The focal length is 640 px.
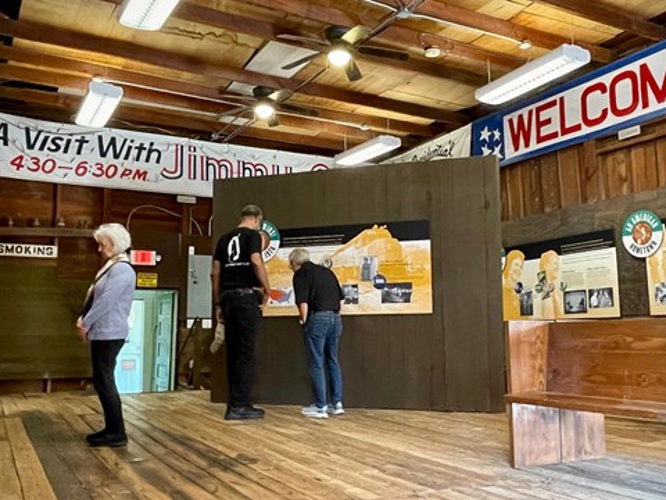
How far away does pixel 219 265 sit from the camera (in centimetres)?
522

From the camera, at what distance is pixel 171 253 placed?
957 cm

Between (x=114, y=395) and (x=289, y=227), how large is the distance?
8.52 feet

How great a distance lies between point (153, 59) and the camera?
7.25m

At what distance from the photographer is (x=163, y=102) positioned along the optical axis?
8584 mm

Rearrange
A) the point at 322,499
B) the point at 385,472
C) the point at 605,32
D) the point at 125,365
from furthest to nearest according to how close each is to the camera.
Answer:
1. the point at 125,365
2. the point at 605,32
3. the point at 385,472
4. the point at 322,499

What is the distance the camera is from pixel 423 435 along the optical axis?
421cm

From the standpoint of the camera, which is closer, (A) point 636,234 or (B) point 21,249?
(A) point 636,234

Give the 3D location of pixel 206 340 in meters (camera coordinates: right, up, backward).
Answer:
(-1.78, -1.28, -9.03)

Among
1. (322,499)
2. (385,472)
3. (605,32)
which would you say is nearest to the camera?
(322,499)

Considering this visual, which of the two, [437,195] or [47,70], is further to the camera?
[47,70]

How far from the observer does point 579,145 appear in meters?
7.22

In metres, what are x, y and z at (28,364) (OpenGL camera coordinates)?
(-4.02, -1.51, -8.58)

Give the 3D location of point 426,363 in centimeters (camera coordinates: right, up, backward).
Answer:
(82, -99, -555)

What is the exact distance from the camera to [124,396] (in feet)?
23.6

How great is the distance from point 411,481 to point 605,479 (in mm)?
894

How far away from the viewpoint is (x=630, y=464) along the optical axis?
3.22 metres

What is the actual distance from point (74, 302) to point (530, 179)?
6294mm

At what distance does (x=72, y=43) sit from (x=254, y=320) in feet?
12.8

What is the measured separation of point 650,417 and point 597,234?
4.36 metres

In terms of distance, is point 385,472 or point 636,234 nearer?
point 385,472

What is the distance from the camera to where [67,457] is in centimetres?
357

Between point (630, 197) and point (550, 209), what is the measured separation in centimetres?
144
